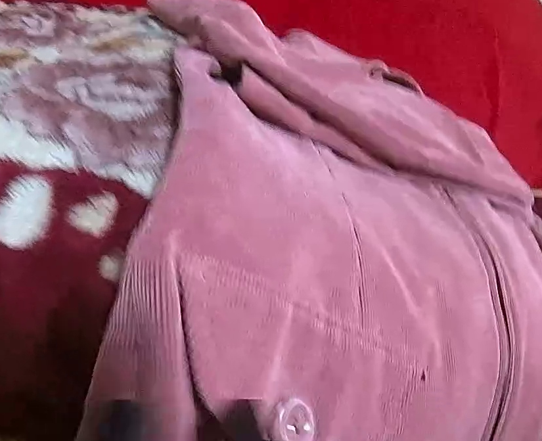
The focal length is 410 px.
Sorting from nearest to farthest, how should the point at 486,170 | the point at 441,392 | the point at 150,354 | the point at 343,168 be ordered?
the point at 150,354, the point at 441,392, the point at 343,168, the point at 486,170

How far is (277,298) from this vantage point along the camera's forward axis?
0.14 m

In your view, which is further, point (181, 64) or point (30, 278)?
point (181, 64)

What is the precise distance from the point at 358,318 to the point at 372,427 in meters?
0.04

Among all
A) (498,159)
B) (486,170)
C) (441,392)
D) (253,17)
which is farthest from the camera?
(498,159)

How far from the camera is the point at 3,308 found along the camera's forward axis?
0.11 m

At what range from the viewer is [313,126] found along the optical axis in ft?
0.79

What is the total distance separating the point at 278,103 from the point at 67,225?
0.472 ft

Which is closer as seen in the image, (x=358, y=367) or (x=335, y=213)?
(x=358, y=367)

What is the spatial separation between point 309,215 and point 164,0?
0.26 m

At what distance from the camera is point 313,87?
23.6 centimetres

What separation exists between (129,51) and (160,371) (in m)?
0.23

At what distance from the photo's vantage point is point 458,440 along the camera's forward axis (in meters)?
0.17

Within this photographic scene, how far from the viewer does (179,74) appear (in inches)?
7.97

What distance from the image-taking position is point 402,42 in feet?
2.00

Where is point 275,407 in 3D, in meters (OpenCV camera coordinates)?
(0.003, 0.059, 0.120)

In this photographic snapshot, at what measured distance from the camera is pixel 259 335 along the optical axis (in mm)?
126

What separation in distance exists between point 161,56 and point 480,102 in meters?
0.64

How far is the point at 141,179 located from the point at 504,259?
0.24 meters

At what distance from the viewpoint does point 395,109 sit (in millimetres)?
309

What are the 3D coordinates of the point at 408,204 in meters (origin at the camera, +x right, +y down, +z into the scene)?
(0.086, -0.013, 0.241)

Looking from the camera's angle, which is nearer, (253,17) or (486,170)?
(253,17)

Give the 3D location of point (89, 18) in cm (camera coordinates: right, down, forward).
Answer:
(-15.4, -20.0, 31.8)
